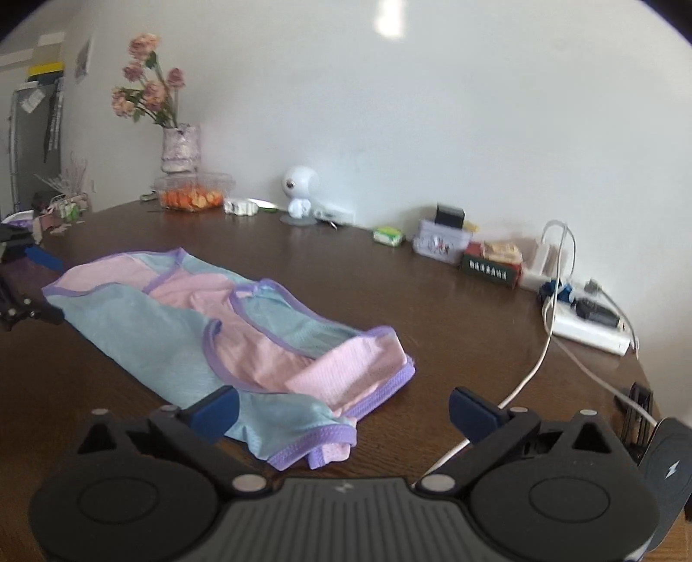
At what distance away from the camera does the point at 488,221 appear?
568 mm

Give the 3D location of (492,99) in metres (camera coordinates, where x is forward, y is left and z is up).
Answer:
(0.457, -0.275, 0.402)

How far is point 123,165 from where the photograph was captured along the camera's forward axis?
1196 millimetres

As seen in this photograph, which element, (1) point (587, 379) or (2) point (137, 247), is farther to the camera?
(2) point (137, 247)

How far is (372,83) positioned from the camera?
55.4 centimetres

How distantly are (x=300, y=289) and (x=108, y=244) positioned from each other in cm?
44.5

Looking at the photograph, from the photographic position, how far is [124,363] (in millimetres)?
241

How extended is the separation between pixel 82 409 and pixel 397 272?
449 millimetres

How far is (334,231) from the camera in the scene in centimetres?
65.5

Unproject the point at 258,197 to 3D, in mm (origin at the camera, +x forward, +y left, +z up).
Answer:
(821, 238, 320)

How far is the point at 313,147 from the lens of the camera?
686 millimetres

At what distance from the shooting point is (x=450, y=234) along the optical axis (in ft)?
1.795

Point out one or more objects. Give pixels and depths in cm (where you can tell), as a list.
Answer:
- power strip (588, 329): 35.0 cm
- flower vase (182, 149): 78.3 cm
- white cable (527, 380)

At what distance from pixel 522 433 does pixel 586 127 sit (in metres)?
0.621

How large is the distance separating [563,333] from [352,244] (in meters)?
0.395

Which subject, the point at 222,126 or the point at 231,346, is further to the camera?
the point at 222,126

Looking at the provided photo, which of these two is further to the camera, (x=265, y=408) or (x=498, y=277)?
(x=498, y=277)

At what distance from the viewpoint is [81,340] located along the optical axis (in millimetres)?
263
